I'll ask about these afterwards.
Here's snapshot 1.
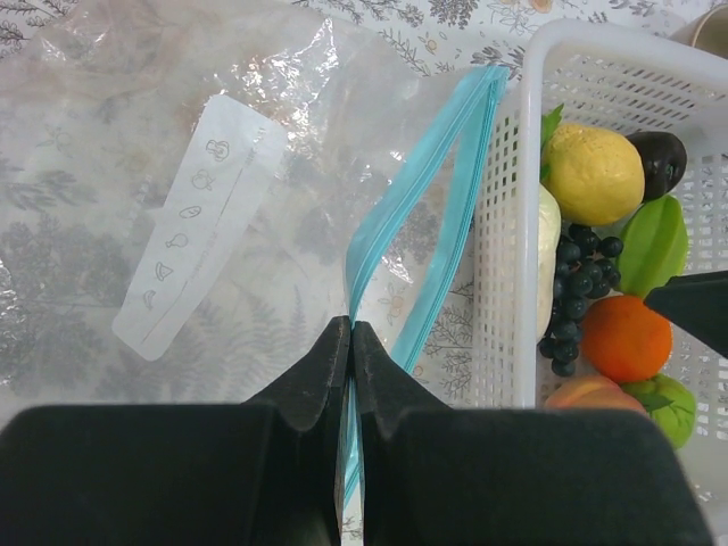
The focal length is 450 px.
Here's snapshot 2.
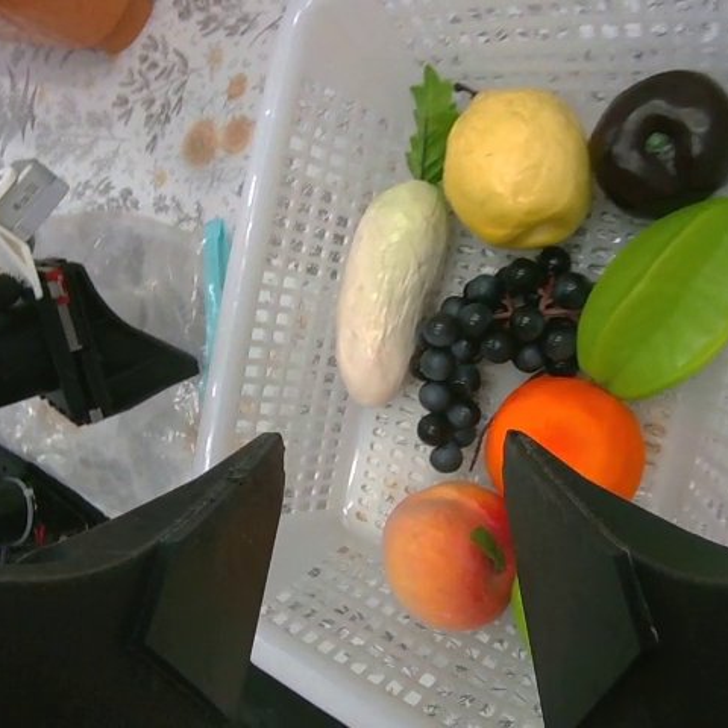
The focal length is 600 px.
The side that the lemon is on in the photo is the right.
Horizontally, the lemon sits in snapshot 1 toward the right.
